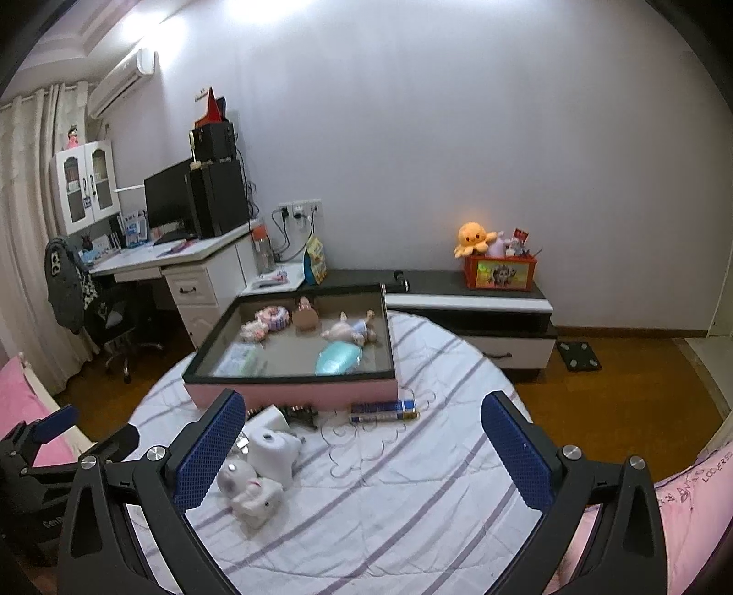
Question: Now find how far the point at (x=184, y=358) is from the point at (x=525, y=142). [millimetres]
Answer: 2343 mm

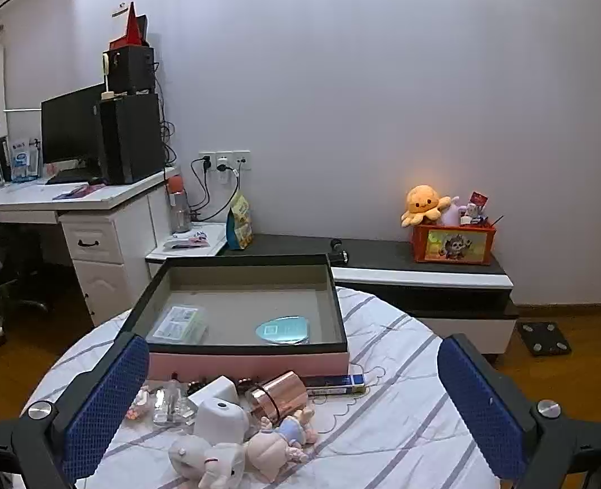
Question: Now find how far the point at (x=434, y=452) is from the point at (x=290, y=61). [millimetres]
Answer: 1432 mm

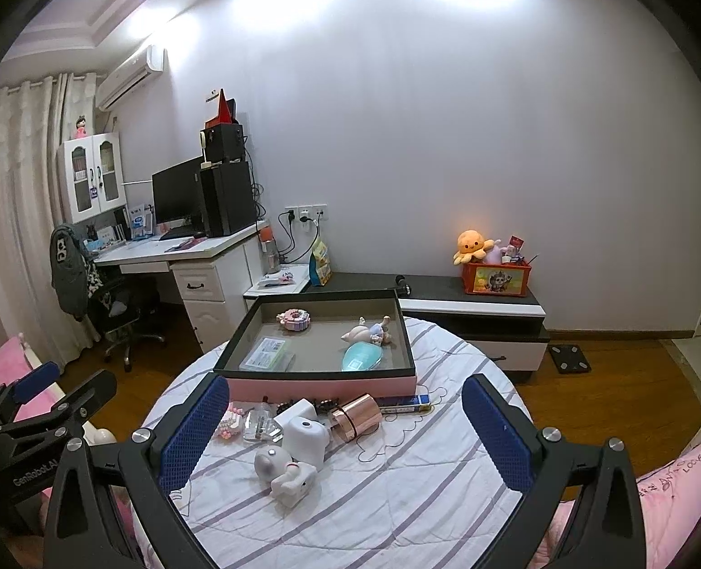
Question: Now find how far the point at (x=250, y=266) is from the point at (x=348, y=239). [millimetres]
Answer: 552 mm

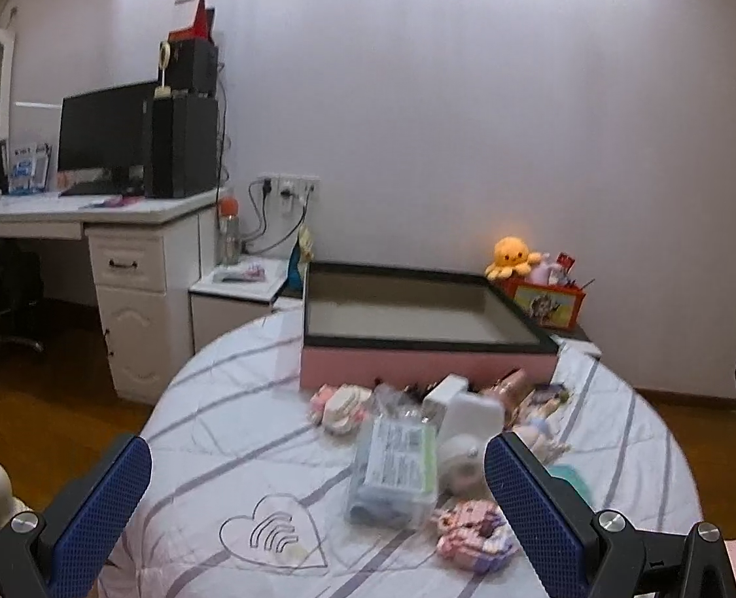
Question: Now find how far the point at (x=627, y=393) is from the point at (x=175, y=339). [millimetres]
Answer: 1263 mm

